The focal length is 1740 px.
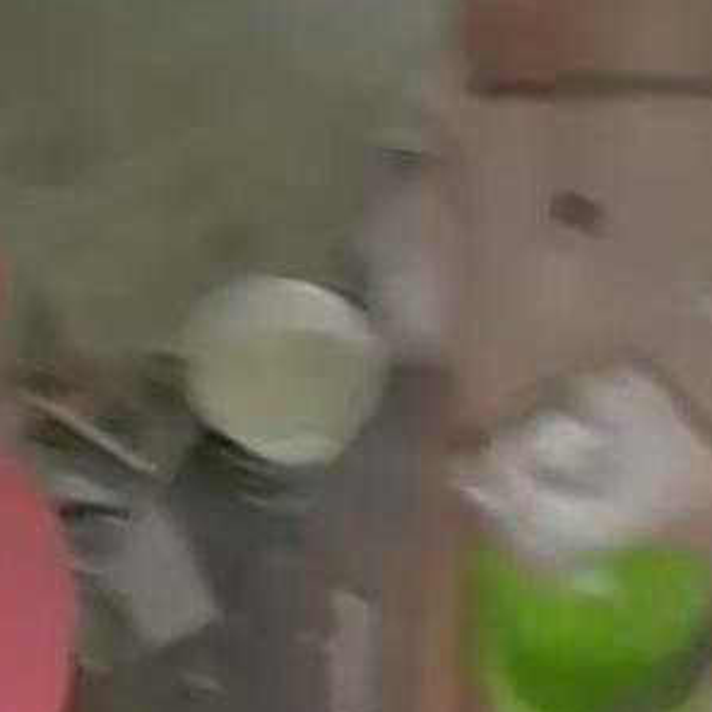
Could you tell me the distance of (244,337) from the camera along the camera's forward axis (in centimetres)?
181.2

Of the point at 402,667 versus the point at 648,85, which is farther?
the point at 648,85

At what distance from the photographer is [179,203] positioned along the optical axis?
192.5 cm

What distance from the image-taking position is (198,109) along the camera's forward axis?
6.344ft

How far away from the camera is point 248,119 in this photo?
1.93 metres

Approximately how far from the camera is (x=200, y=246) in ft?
6.33

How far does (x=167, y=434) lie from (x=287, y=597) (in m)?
0.21

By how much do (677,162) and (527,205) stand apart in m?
0.17

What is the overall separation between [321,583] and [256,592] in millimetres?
76

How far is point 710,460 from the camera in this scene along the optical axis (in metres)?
1.83

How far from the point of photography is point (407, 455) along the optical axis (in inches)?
72.95

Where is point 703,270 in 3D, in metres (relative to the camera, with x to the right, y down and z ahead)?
(0.373, -0.090, 1.900)

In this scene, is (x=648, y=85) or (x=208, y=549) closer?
(x=208, y=549)

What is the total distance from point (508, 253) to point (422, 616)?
401mm

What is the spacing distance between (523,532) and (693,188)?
42.1cm

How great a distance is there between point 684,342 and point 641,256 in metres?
0.11

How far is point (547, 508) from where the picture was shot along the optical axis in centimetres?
182.7

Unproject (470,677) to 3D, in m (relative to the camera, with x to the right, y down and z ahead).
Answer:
(0.124, 0.346, 1.857)

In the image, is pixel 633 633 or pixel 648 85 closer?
pixel 633 633

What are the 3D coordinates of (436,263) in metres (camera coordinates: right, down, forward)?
(0.086, -0.098, 1.896)

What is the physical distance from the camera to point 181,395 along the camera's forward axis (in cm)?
182.8
